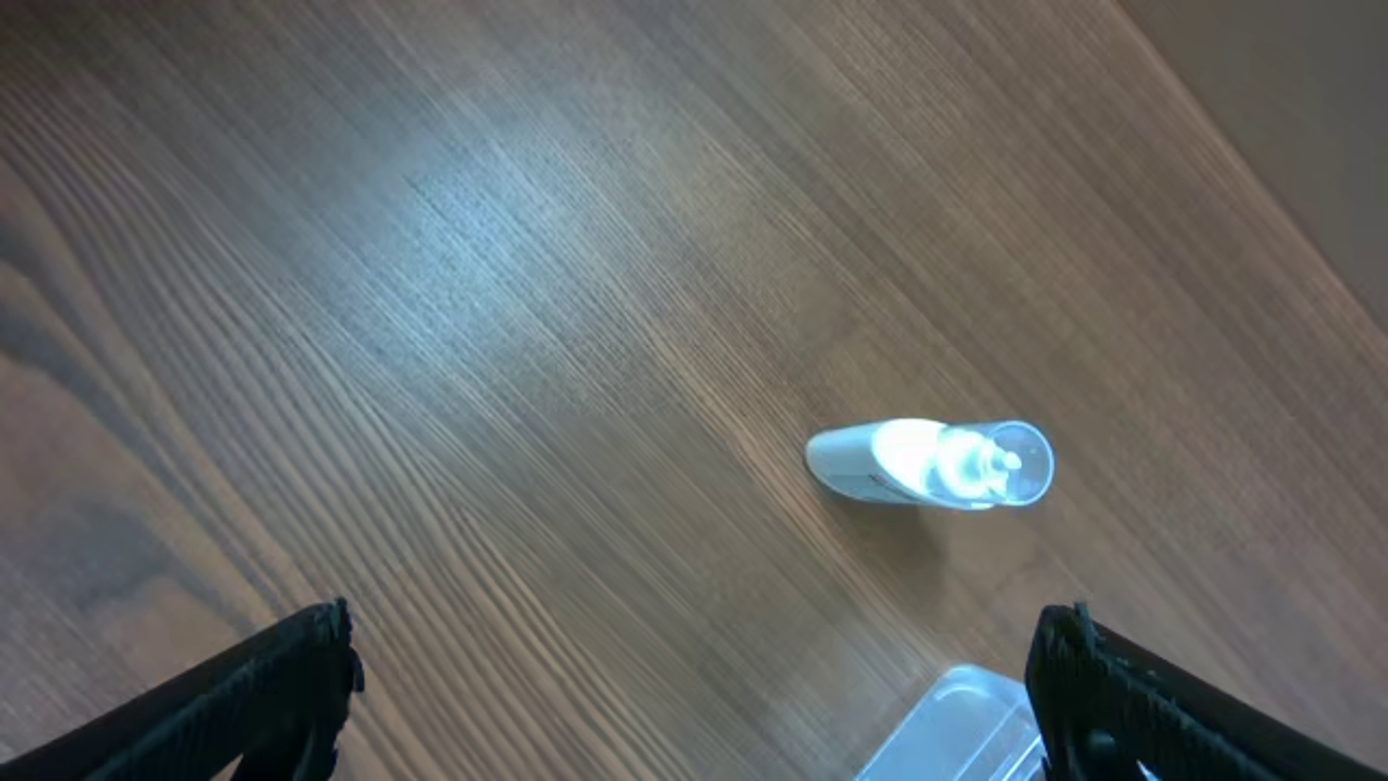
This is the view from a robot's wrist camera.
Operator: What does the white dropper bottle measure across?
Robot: About 33 millimeters.
